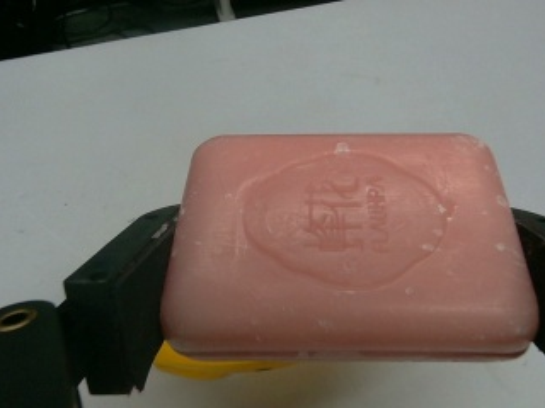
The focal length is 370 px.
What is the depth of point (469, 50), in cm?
31.6
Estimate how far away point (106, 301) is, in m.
0.062
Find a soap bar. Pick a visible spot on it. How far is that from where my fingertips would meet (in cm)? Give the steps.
Where the fingertips would meet: pixel (334, 228), depth ~ 11.4 cm
Soap bar: pixel (346, 247), depth ~ 7.5 cm
Forward = object depth - fingertip depth = 7.5 - 11.4 = -3.9 cm
Right of the fingertips ~ -0.1 cm
Down from the fingertips ~ 0.1 cm
Total distance = sqrt(forward**2 + right**2 + down**2) = sqrt((-3.9)**2 + (-0.1)**2 + 0.1**2) = 3.9 cm
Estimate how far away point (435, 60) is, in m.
0.306
